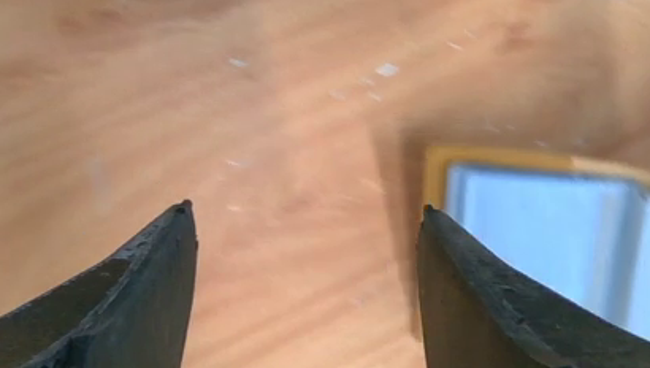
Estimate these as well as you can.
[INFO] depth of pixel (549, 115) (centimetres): 35
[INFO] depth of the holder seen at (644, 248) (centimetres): 26
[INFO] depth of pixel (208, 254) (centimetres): 28
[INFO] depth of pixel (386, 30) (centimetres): 30
